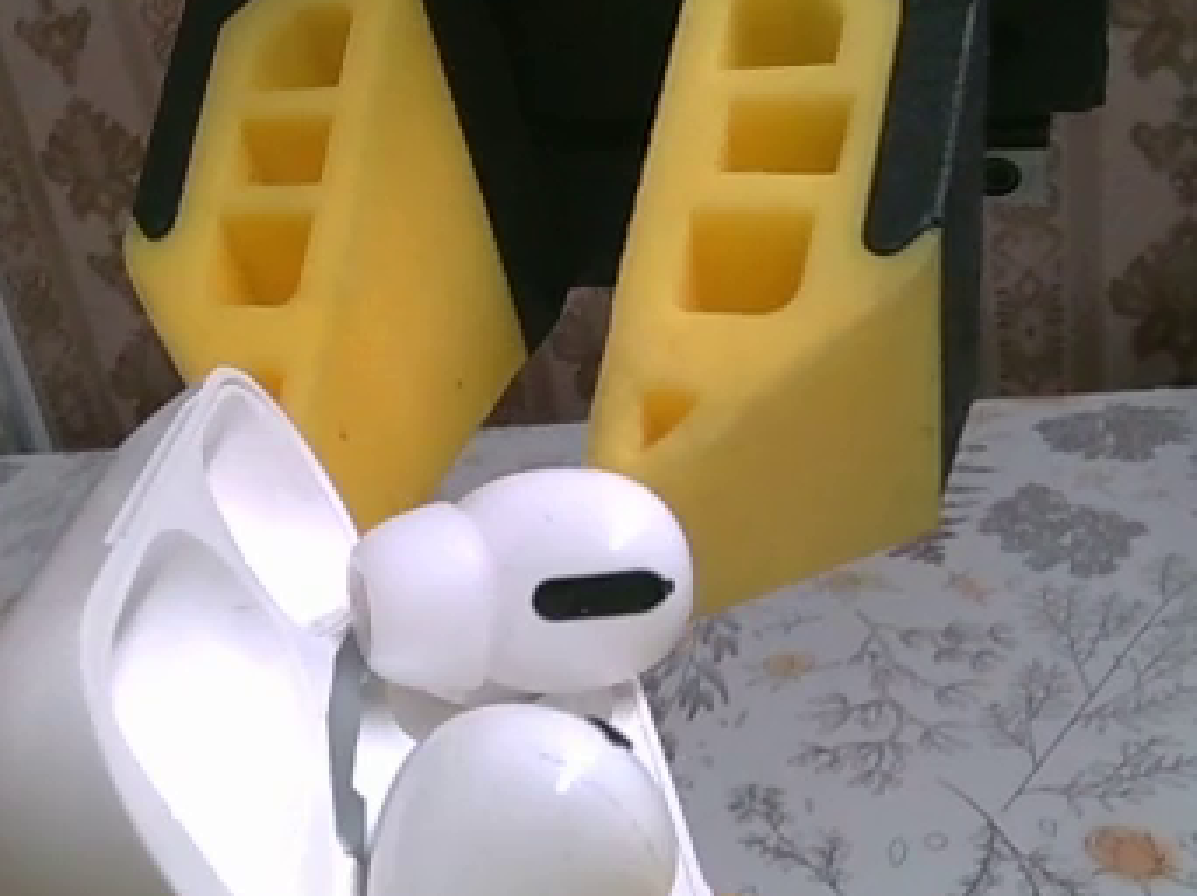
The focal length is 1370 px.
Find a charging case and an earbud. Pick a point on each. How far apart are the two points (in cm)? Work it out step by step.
Charging case: pixel (138, 813), depth ≈ 5.4 cm
Earbud: pixel (526, 841), depth ≈ 6.3 cm
Gap in the image plane ≈ 1.6 cm
Depth gap = 6.3 − 5.4 = 0.9 cm
Total distance = √(gap in the image plane² + depth gap²) = √(1.6² + 0.9²) = 1.8 cm
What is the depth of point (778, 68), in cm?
11.8
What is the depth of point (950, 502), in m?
0.549
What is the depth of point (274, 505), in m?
0.096
